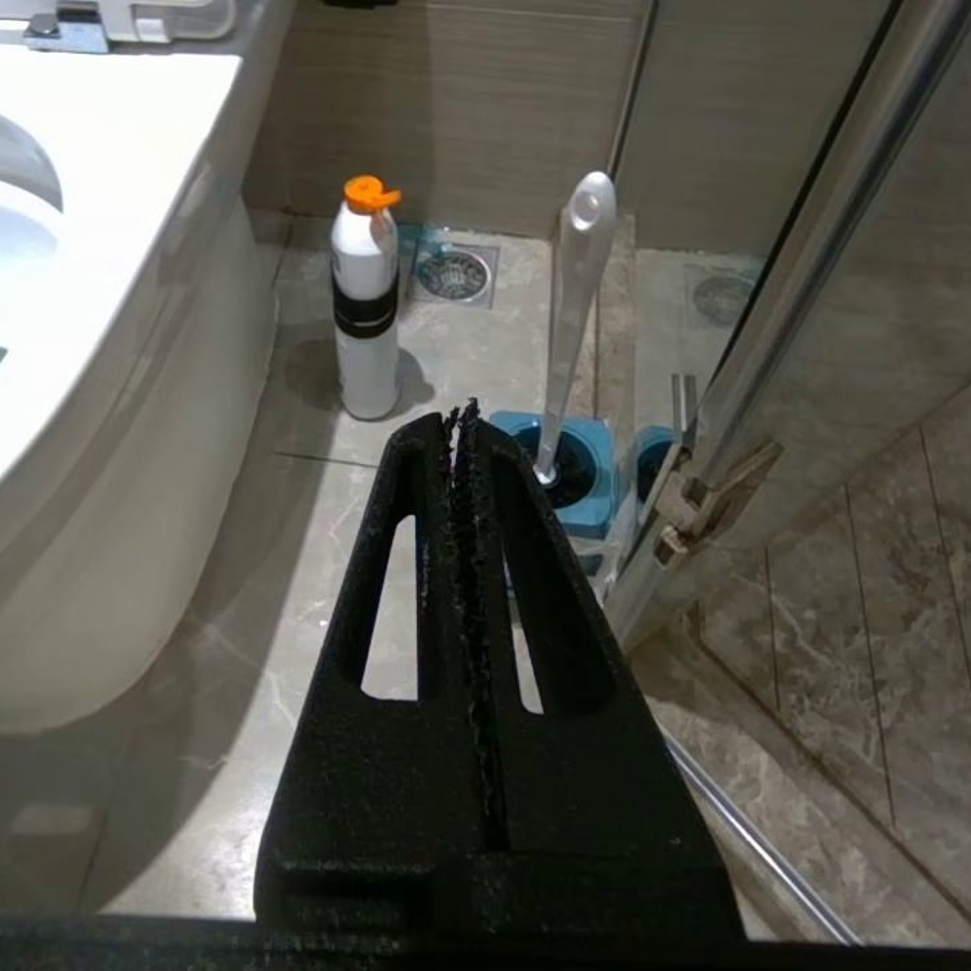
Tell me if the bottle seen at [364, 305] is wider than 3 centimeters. yep
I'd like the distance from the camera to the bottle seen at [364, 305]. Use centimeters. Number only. 77.1
